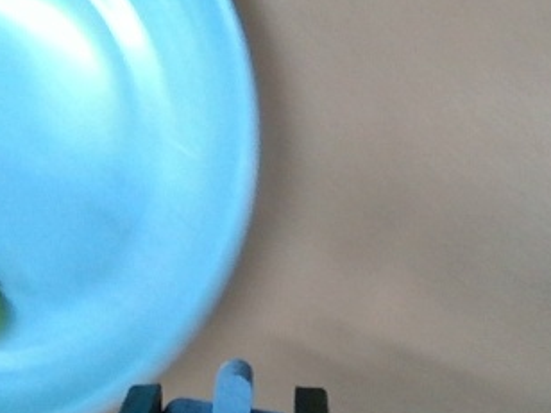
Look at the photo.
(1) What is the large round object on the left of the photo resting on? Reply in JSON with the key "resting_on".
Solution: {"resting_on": "a plain brownish surface"}
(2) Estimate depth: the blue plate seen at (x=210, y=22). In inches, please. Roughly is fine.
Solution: The blue plate seen at (x=210, y=22) sits about 8 inches away.
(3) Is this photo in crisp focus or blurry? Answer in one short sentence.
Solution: The photo is blurry.
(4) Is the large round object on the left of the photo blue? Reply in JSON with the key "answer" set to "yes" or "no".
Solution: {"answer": "yes"}
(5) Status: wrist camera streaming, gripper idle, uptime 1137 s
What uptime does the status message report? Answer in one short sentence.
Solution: The reported uptime is 1137 s.
